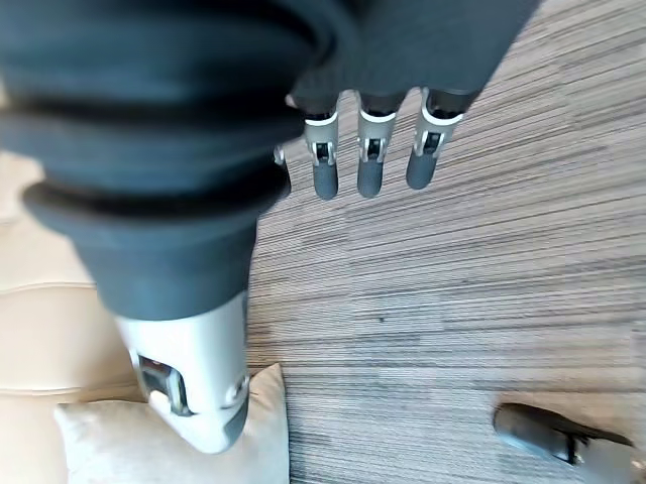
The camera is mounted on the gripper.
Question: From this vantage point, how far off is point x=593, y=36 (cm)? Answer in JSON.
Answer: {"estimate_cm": 52.8}

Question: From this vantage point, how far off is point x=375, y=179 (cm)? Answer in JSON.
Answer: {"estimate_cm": 17.6}

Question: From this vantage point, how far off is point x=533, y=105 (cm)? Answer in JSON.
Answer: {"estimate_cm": 55.9}

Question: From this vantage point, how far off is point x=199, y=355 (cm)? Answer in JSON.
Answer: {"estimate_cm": 7.1}

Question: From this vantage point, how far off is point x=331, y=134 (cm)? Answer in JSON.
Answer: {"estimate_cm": 12.2}

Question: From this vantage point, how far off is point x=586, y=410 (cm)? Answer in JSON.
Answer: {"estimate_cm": 46.4}

